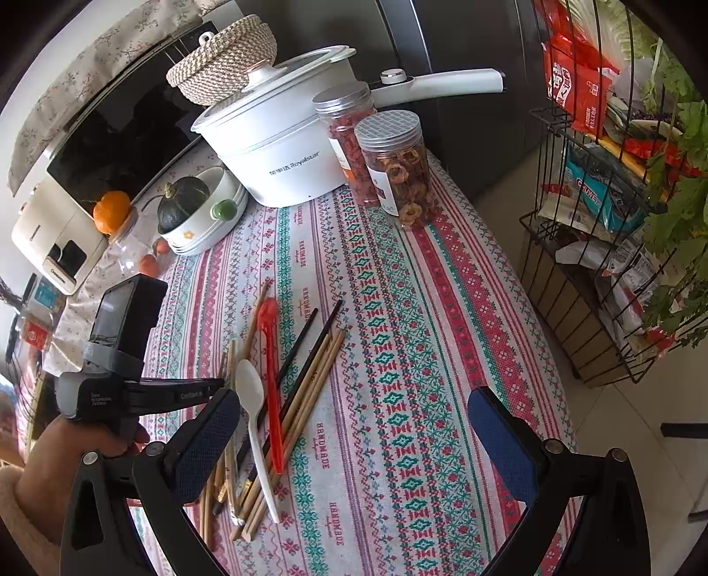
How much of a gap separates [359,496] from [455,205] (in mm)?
302

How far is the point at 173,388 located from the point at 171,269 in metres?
0.340

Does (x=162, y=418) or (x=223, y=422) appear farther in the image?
(x=162, y=418)

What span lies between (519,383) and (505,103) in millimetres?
653

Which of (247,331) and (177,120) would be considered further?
(177,120)

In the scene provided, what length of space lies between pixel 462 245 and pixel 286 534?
31.9 centimetres

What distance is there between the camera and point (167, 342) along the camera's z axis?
32.9cm

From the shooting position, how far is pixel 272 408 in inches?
8.98

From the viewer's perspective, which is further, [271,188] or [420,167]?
[271,188]

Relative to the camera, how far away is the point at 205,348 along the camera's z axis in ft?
0.982

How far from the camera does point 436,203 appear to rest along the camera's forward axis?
286mm

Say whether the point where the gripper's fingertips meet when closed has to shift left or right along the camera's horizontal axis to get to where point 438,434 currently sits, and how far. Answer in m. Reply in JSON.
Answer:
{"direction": "right", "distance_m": 0.061}

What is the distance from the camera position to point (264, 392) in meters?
0.245

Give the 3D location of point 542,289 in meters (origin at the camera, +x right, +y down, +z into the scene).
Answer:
(0.321, -0.038, 0.389)

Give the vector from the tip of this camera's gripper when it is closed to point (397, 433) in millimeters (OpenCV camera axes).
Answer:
(31, 58, 66)

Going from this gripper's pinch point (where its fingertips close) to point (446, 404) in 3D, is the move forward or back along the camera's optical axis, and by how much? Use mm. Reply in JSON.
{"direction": "forward", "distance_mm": 64}

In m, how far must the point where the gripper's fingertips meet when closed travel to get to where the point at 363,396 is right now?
0.095

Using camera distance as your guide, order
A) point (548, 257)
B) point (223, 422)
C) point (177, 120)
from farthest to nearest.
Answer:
point (177, 120), point (548, 257), point (223, 422)

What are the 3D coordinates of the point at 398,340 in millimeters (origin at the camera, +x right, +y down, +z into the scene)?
(36, 25, 231)

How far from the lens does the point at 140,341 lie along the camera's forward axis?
6.18 inches

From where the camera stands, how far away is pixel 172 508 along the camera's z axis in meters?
0.042

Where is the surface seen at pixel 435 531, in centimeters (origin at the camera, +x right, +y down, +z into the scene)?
(5.8, 16.2, 14.6)

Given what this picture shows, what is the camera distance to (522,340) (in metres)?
0.190

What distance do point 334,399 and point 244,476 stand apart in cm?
12.4

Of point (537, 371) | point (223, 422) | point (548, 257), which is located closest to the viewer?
point (223, 422)

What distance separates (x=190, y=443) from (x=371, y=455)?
158 millimetres

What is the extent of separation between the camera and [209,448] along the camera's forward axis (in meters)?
0.078
